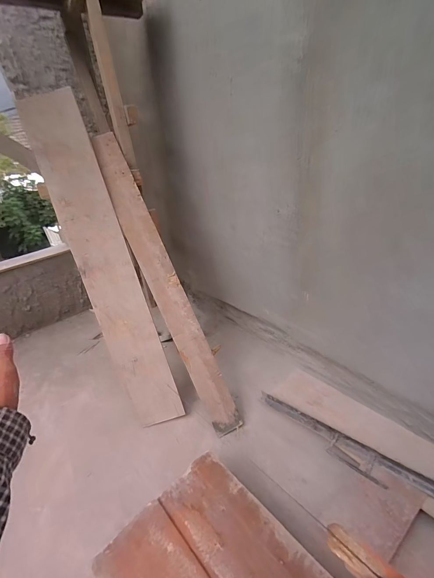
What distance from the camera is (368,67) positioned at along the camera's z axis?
66.6 cm

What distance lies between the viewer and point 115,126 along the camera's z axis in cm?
101.1

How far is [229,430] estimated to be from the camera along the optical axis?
1032 millimetres

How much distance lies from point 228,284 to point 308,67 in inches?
36.54

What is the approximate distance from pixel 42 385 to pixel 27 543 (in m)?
0.672

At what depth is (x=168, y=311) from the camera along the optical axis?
1.020 metres

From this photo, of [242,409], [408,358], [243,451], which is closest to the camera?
[408,358]

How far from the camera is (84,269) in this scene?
3.262 ft

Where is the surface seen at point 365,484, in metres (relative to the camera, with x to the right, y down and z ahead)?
(0.423, 0.556, 0.802)

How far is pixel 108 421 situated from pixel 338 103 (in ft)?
4.302

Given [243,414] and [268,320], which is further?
[268,320]

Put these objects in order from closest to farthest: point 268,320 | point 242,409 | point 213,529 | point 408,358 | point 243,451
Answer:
point 213,529 → point 408,358 → point 243,451 → point 242,409 → point 268,320

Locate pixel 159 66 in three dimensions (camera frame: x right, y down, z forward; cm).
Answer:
(-24.4, -95.1, 120.5)

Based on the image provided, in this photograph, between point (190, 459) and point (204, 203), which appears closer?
point (190, 459)

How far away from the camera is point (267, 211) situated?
1080 mm

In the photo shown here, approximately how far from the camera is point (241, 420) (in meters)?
1.061

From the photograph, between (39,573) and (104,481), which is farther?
(104,481)

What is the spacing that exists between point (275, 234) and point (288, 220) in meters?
0.090

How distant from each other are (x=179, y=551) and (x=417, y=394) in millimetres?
826

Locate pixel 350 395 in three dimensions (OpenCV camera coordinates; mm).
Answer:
(520, 416, 1104)

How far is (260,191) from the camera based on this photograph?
1068 mm

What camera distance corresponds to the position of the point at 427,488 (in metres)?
0.761

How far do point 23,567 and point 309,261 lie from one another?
48.90 inches
